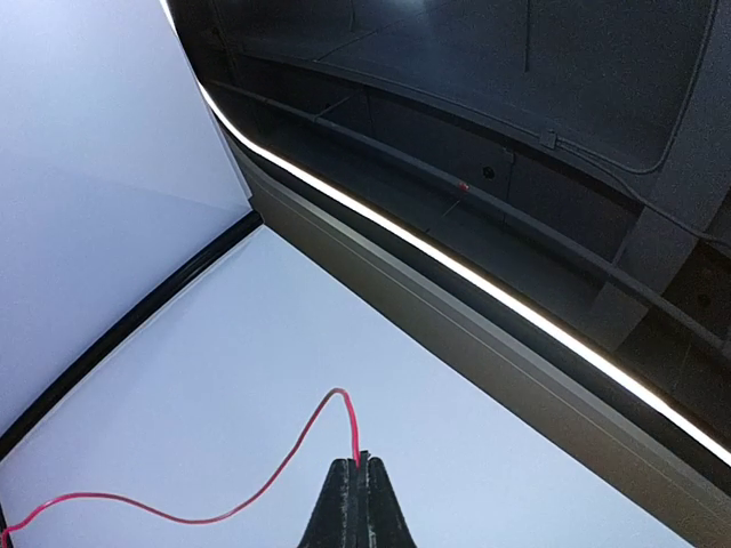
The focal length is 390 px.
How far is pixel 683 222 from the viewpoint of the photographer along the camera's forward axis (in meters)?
1.32

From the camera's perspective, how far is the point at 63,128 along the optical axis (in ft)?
1.59

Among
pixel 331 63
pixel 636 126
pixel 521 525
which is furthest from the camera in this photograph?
pixel 331 63

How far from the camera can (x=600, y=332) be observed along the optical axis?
2.23 meters

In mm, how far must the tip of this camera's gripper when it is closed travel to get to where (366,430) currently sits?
514

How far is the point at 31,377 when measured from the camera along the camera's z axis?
63.3 cm

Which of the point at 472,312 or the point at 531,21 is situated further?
the point at 472,312

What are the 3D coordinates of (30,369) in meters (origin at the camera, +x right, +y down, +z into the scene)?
(-0.697, 0.203, 0.624)

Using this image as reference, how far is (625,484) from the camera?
199.1 cm

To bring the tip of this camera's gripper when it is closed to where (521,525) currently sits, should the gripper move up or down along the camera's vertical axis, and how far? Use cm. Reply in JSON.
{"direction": "down", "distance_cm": 30.5}

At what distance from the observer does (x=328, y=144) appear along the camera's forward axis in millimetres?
3537

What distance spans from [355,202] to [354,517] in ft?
9.21

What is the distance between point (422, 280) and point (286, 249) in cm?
217.8

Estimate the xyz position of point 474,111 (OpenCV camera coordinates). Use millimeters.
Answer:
(705, -963, 2099)

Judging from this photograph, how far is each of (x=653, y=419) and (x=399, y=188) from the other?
103.28 inches

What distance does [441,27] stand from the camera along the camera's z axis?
1857 millimetres

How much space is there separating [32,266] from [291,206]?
2.99 metres

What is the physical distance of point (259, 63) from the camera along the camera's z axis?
346.4 centimetres

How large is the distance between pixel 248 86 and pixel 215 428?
3.79 meters

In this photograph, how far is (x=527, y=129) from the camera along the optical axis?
190.0 centimetres

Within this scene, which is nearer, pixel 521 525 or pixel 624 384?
pixel 521 525

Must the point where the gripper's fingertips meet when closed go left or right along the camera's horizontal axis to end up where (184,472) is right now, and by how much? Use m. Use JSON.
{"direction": "left", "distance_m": 0.292}

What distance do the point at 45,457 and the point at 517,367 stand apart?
2623 millimetres

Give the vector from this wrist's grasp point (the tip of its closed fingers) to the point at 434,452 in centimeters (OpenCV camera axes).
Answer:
(11.8, 21.2, 44.1)

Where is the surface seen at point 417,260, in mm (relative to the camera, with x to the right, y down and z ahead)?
(470, -106, 2920)

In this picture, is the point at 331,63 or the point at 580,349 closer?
the point at 580,349

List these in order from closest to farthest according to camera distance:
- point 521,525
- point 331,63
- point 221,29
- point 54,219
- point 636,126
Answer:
point 521,525
point 54,219
point 636,126
point 331,63
point 221,29
